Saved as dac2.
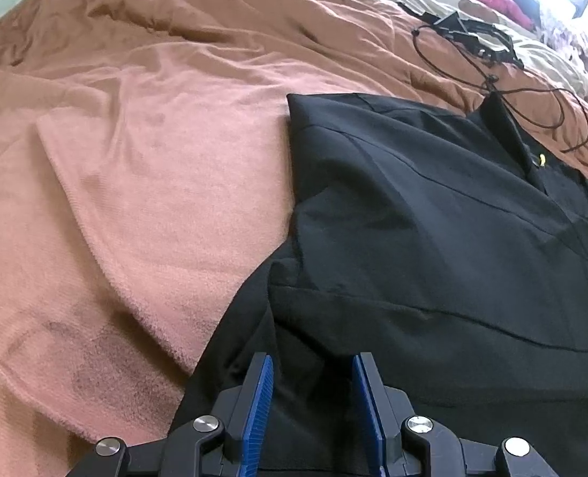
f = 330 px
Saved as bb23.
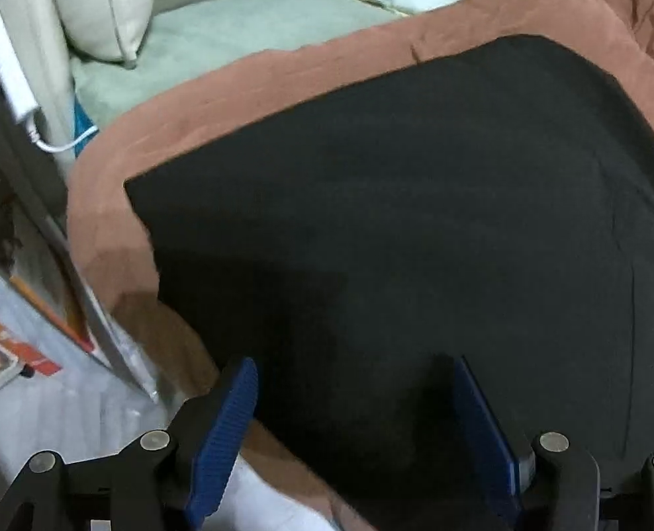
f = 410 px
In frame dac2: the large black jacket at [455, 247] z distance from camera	17.3 centimetres.
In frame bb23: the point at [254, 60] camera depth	27.4 centimetres.
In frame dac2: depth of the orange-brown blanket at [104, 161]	19.8 centimetres.
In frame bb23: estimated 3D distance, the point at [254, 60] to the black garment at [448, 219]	20.7 centimetres.
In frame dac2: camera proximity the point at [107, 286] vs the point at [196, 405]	The point at [196, 405].
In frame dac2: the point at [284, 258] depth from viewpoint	15.1 centimetres.
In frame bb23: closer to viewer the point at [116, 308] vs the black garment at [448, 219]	The black garment at [448, 219].
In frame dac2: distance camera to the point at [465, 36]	43.9 centimetres.
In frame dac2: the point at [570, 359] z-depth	14.5 centimetres.
